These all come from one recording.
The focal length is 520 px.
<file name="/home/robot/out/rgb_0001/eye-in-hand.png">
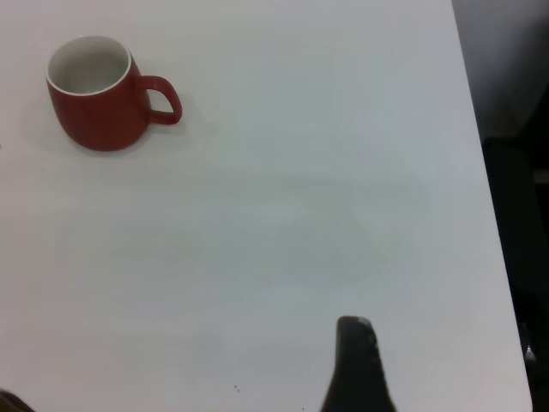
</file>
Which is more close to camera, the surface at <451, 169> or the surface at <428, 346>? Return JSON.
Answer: {"answer": "surface at <428, 346>"}
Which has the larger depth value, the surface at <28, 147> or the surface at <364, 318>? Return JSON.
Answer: {"answer": "surface at <28, 147>"}
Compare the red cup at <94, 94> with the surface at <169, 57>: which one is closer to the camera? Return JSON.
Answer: {"answer": "red cup at <94, 94>"}
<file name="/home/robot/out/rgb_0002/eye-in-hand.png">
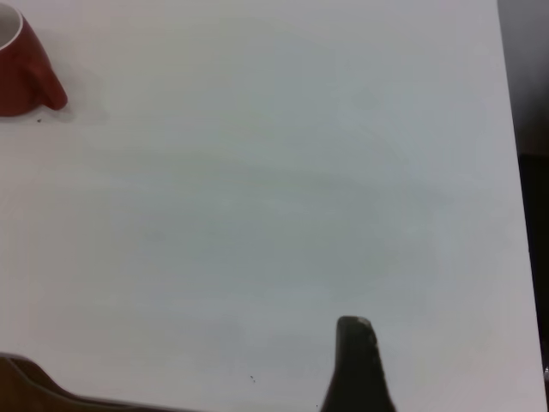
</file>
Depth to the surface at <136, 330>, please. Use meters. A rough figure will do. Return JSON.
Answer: {"answer_m": 0.46}
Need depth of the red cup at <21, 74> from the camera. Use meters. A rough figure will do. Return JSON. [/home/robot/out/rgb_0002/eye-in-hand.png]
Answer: {"answer_m": 0.51}
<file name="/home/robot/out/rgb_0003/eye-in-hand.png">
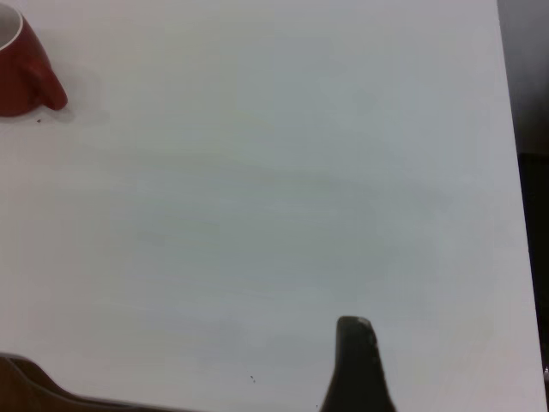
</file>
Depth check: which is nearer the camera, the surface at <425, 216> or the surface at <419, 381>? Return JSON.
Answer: {"answer": "surface at <419, 381>"}
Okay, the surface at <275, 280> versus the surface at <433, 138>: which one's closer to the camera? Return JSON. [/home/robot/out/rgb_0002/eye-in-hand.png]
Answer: {"answer": "surface at <275, 280>"}
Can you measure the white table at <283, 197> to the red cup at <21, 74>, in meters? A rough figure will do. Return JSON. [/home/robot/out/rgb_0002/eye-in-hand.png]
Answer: {"answer_m": 0.28}
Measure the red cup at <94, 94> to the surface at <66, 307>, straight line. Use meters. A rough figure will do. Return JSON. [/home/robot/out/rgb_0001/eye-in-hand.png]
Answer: {"answer_m": 0.19}
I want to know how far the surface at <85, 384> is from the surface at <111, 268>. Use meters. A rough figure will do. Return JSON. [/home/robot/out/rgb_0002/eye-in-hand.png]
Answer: {"answer_m": 0.10}
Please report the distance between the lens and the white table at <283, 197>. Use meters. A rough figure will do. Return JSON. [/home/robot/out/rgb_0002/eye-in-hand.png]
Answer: {"answer_m": 0.53}
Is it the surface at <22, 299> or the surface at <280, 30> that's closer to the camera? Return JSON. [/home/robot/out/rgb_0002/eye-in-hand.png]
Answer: {"answer": "surface at <22, 299>"}
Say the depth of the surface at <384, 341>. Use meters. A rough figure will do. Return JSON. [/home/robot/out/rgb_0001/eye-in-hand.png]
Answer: {"answer_m": 0.47}
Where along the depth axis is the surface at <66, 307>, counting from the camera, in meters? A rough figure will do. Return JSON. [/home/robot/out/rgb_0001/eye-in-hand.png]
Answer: {"answer_m": 0.47}
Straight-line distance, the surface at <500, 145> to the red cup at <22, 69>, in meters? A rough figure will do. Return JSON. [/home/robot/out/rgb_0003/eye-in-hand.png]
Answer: {"answer_m": 0.50}
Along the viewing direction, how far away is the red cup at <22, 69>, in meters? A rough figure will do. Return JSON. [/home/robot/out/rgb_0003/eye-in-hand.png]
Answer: {"answer_m": 0.50}
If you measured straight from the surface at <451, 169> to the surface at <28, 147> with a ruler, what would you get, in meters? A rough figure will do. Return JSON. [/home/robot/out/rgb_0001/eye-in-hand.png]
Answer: {"answer_m": 0.45}
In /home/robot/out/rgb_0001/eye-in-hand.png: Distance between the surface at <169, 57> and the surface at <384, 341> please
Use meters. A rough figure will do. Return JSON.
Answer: {"answer_m": 0.40}
